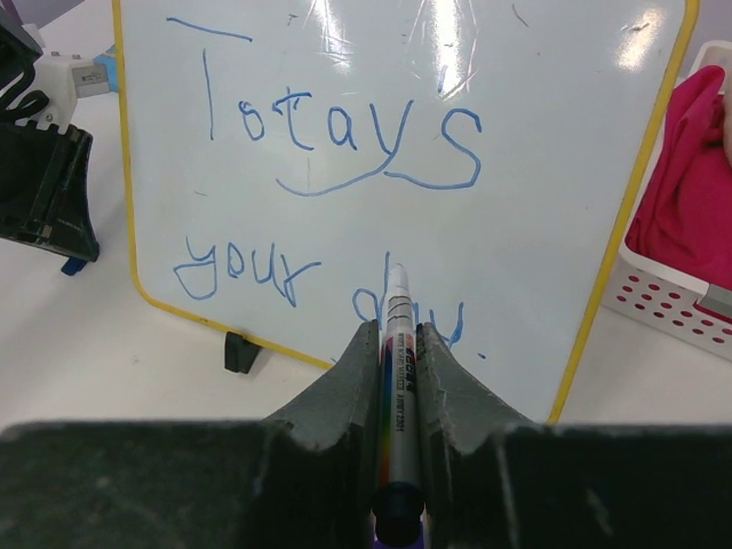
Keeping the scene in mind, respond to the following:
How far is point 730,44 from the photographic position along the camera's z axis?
1.418ft

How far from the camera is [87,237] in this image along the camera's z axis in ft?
1.501

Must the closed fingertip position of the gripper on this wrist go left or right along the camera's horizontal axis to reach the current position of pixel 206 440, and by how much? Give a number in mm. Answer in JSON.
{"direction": "left", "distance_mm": 21}

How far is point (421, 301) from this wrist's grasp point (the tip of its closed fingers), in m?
0.170

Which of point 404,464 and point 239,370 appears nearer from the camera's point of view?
point 404,464

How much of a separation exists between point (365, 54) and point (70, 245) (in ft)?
1.031

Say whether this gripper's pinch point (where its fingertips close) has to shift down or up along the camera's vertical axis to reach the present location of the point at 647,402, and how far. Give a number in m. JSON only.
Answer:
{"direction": "down", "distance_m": 0.077}

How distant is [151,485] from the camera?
0.106 ft

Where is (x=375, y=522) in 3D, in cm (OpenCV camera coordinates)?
(0.2, 4.4, 8.8)

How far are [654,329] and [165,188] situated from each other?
15.39 inches

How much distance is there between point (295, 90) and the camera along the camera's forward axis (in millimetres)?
305

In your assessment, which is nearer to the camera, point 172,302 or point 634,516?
point 634,516

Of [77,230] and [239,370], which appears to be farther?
[77,230]

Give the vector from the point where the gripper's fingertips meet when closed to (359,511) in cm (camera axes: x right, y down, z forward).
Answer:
(-1.1, 1.7, -7.8)

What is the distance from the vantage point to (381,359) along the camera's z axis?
0.417 ft

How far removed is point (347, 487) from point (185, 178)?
34.3 centimetres

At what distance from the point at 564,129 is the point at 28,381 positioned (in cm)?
44.2

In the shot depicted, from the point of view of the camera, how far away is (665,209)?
0.366m

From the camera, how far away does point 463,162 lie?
0.907ft

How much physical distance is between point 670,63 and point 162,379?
39.9 centimetres

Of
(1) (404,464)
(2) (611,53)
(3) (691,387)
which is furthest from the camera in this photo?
(3) (691,387)

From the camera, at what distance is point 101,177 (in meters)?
0.543

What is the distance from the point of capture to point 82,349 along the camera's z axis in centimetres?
42.8

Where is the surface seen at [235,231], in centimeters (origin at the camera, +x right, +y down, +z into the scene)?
(-9.3, -3.1, 36.1)

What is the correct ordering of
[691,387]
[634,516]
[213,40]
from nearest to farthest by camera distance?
[634,516]
[213,40]
[691,387]

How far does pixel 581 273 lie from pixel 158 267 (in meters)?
0.314

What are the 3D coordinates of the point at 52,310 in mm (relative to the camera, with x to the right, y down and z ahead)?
(-275, 32, 455)
